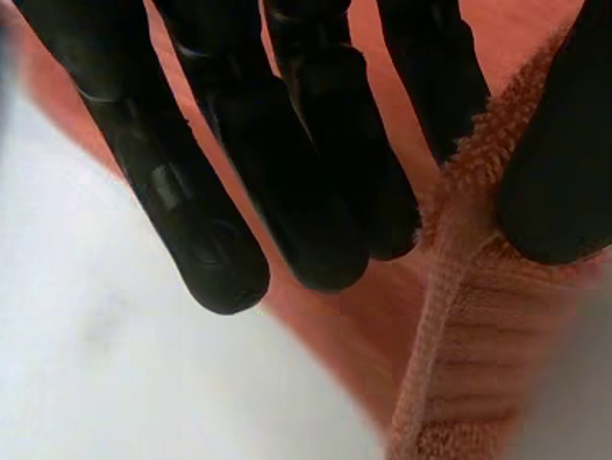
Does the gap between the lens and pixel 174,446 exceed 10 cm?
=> Yes
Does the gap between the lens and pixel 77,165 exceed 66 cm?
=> No
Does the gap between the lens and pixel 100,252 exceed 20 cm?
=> Yes
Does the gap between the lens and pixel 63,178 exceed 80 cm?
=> No
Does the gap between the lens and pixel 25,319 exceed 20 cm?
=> Yes
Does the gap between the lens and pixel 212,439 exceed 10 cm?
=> Yes
